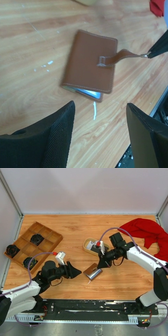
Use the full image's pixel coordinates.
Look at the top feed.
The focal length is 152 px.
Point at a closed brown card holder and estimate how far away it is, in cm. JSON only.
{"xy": [90, 64], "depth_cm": 23.0}
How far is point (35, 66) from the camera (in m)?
0.201
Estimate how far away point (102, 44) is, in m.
0.246
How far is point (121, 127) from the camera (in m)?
0.303
